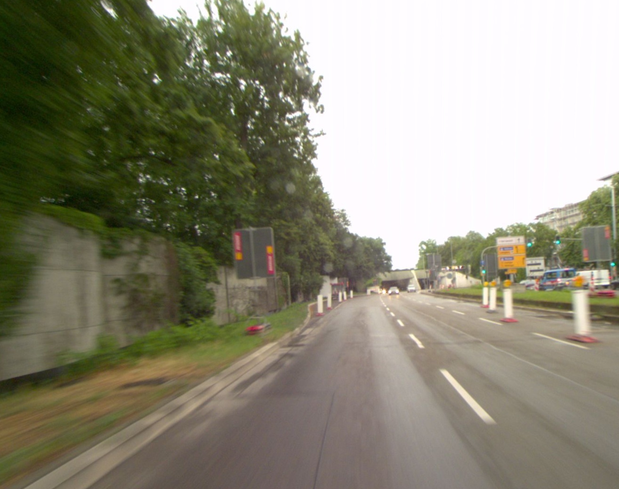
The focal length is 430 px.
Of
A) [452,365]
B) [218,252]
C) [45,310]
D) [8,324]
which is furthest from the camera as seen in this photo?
[218,252]

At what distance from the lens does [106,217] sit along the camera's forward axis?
15691 mm

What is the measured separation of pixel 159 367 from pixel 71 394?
79.5 inches

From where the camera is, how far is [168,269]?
17093 millimetres

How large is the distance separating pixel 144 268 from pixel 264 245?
15.6ft

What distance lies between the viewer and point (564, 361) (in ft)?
26.4

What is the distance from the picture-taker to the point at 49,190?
7031 mm

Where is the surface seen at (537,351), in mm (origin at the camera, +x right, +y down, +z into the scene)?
(5437, 2524, 9306)

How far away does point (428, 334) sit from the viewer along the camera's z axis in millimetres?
13890

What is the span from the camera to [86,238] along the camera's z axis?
12.5 metres

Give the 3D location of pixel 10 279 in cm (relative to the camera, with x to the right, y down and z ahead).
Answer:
(-382, 51, 612)

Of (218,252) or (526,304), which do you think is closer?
(526,304)

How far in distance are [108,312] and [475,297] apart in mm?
29036

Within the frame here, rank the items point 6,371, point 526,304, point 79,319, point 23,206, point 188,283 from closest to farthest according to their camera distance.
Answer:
1. point 23,206
2. point 6,371
3. point 79,319
4. point 188,283
5. point 526,304

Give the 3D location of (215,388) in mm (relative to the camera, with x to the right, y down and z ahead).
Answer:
(-1473, 2366, 6994)

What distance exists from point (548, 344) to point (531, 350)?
114cm

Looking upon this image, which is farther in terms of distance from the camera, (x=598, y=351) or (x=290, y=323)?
(x=290, y=323)

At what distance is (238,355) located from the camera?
33.0 ft

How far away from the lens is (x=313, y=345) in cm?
1264

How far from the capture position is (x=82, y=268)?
1215cm

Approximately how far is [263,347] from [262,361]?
184 cm

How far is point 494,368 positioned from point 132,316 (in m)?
12.7

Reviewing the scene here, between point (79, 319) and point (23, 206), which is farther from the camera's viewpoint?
point (79, 319)
